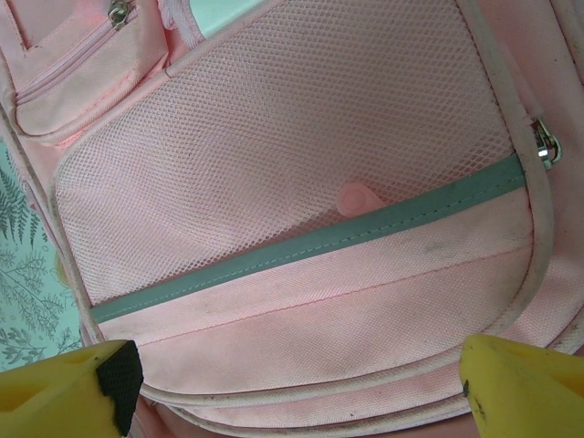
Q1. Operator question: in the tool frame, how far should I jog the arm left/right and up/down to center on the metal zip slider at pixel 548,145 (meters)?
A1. right: 0.082 meters; up: 0.045 meters

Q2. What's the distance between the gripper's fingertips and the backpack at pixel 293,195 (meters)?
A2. around 0.067 meters

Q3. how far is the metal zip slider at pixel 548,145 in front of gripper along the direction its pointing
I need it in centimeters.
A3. around 4.4 centimeters

